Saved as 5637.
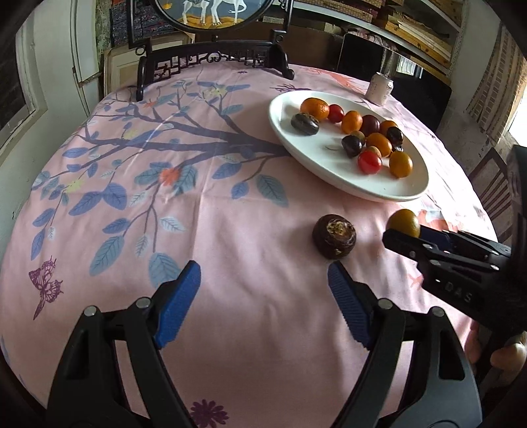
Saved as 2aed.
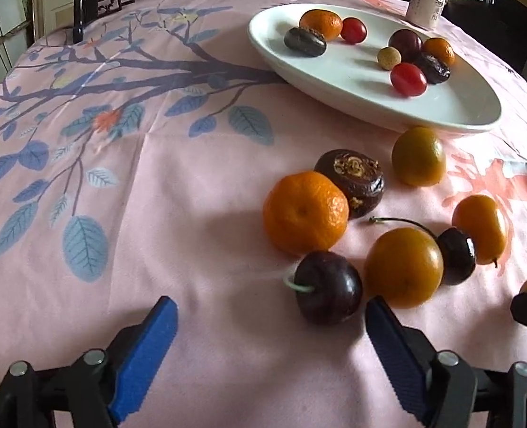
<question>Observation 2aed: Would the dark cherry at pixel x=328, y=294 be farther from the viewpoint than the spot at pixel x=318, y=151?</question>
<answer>no</answer>
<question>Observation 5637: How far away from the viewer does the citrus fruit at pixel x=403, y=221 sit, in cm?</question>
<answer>14.9 centimetres</answer>
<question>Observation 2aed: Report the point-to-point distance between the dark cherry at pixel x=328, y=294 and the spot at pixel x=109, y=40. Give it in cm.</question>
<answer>39.9 centimetres</answer>
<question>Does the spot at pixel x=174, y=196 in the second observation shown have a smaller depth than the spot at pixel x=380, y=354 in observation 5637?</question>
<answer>no</answer>
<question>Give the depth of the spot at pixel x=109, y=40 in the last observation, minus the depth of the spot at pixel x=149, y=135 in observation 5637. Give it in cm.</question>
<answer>5.2 centimetres</answer>
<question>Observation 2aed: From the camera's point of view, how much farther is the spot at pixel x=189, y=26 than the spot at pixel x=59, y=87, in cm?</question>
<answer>6.9 centimetres</answer>
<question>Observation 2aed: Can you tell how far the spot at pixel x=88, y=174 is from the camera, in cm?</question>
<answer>16.1 centimetres</answer>
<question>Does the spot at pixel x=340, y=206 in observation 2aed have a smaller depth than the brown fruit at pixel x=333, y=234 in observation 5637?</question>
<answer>yes</answer>
